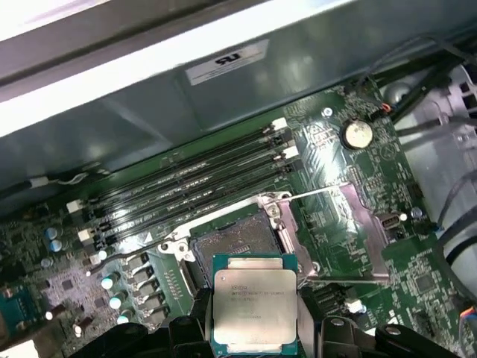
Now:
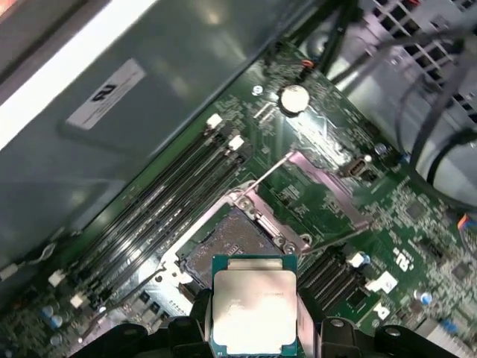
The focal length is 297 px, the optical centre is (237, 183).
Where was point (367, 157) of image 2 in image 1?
[402, 216]
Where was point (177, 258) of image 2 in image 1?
[189, 234]
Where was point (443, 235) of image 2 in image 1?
[440, 317]
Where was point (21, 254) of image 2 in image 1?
[55, 171]
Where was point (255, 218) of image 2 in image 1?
[276, 228]
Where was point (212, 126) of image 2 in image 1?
[275, 128]
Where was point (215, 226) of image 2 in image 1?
[237, 220]
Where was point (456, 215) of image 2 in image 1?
[462, 304]
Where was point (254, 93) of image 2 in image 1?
[323, 114]
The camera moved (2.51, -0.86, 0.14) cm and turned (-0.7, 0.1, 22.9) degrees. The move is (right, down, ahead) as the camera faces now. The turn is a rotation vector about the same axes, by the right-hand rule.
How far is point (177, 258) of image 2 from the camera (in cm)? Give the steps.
In image 1: (189, 234)
Lens distortion: small
With the camera's turn undone = (189, 234) rotated by (0.7, -0.1, -22.9) degrees = (211, 245)
Parallax in x = 211 − 177 = 34 px
Pixels from centre = 211 − 237 = -26 px
Depth = (focal length × move right − pixels from centre × move ahead) / parallax = (297 × 2.51 − (-26) × 0.14) / 34 = (745.47 − (-3.64)) / 34 = 749.11 / 34 = 22.0 cm
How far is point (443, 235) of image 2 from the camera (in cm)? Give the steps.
In image 1: (440, 317)
Lens distortion: small
With the camera's turn undone = (440, 317) rotated by (0.7, -0.1, -22.9) degrees = (474, 224)
Parallax in x = 474 − 443 = 31 px
Pixels from centre = 474 − 237 = 237 px
Depth = (focal length × move right − pixels from centre × move ahead) / parallax = (297 × 2.51 − 237 × 0.14) / 31 = (745.47 − 33.18) / 31 = 712.29 / 31 = 23.0 cm
